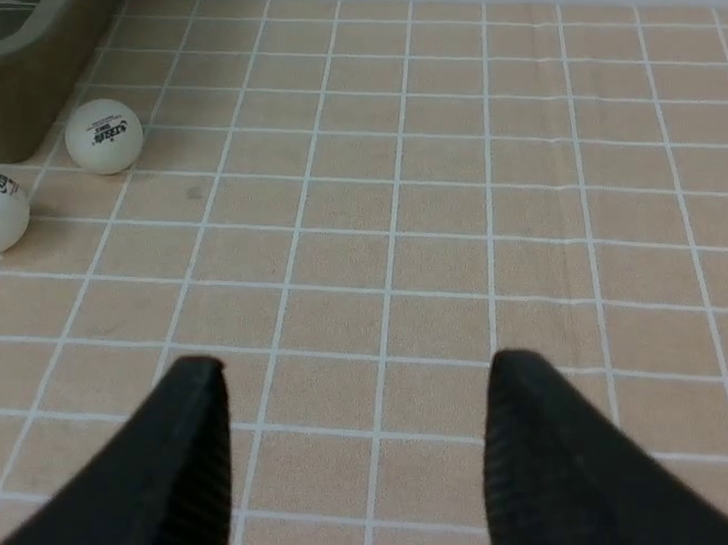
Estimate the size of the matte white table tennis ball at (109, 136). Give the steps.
Real size ≈ 3.9 cm
Edges: (65, 136), (143, 136)
Size in pixels = 143 − 65 = 78 px
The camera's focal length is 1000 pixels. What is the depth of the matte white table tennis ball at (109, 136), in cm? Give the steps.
Distance from the camera = focal length × real size ÷ size in pixels = 1000 × 3.9 ÷ 78 = 50.0 cm
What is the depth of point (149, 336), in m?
0.448
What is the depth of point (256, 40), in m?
0.635
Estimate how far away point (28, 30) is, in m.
0.485
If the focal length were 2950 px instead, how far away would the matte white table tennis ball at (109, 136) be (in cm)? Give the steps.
Distance from the camera = focal length × real size ÷ size in pixels = 2950 × 3.9 ÷ 78 = 147.5 cm
